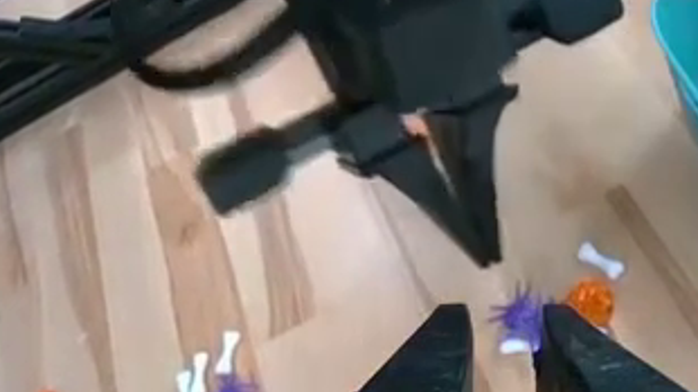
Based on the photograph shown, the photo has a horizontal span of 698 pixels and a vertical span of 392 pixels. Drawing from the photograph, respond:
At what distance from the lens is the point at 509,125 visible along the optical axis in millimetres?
417

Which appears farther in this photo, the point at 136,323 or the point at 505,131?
the point at 136,323

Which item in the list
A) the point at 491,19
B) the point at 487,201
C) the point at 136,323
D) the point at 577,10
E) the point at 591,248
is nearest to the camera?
the point at 491,19

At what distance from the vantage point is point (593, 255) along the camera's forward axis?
0.353 meters

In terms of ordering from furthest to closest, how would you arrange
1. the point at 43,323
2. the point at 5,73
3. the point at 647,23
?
the point at 5,73 > the point at 43,323 > the point at 647,23

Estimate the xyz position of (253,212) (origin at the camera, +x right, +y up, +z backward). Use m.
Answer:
(-0.057, -0.011, -0.466)

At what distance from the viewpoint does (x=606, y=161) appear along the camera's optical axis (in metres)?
0.379

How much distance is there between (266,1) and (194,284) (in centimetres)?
23.5

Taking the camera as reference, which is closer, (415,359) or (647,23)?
(415,359)

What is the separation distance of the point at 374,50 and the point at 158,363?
0.873 ft

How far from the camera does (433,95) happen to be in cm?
25.2

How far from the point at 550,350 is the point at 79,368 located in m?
0.421

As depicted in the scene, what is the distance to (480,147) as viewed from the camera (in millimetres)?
297

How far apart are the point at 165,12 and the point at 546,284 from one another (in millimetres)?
371

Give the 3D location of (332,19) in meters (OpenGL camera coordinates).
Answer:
(-0.005, 0.062, -0.264)

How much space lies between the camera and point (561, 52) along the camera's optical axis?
0.429 metres

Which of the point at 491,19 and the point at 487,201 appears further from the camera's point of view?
the point at 487,201

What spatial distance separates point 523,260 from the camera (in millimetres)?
370

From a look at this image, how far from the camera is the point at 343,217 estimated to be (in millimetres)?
434

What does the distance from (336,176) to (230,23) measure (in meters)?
0.188

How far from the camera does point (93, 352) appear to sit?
0.461 meters

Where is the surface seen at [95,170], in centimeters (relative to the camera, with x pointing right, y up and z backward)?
(-17.8, 1.8, -55.0)

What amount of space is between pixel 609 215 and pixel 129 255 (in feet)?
0.997
